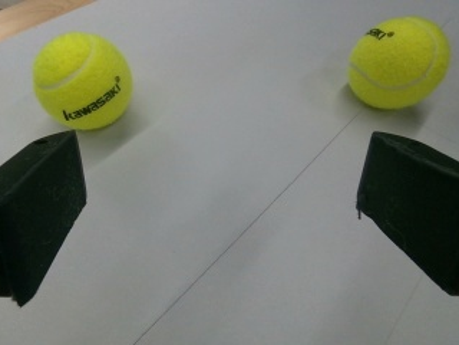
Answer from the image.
- width of the yellow tennis ball at (x=82, y=79) in scene: 61 millimeters
